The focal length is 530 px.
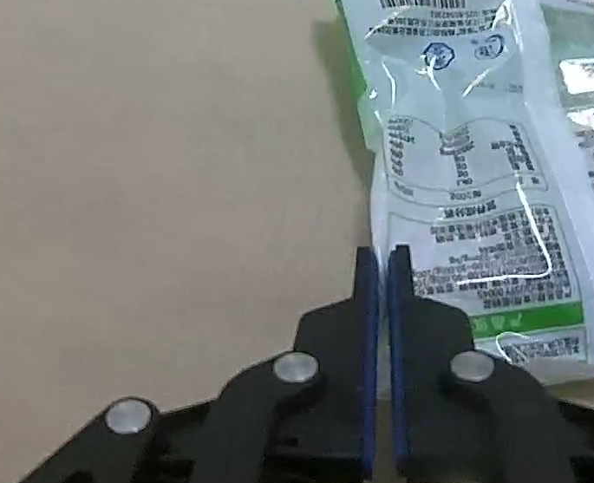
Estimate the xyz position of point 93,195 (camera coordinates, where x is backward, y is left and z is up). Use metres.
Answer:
(-0.160, 0.065, 0.012)

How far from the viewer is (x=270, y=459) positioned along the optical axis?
0.072 metres

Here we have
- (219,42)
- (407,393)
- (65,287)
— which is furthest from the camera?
(219,42)

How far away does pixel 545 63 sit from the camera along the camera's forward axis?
15.7 centimetres

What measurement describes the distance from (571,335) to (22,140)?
185 millimetres

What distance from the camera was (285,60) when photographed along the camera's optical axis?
19.2 centimetres

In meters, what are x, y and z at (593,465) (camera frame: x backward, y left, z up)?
(-0.066, -0.042, -0.036)

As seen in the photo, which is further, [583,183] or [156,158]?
[156,158]

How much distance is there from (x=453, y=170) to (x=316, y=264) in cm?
4.7

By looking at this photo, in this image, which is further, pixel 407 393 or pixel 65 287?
pixel 65 287

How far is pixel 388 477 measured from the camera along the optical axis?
11.6cm

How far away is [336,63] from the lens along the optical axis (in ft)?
0.624

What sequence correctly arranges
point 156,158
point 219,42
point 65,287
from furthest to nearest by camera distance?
1. point 219,42
2. point 156,158
3. point 65,287

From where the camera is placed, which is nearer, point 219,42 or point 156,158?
point 156,158

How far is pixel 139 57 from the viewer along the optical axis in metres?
0.195

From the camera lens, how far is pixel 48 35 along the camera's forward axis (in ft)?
0.672

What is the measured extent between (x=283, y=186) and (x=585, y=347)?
0.098 meters

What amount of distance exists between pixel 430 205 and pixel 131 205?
8.9 cm

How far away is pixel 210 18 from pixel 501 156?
0.134 m

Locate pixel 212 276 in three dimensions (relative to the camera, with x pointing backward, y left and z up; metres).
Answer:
(-0.146, 0.023, -0.010)

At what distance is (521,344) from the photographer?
0.400 feet

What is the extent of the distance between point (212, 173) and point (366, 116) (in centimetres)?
5.1

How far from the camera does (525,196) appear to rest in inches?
5.47
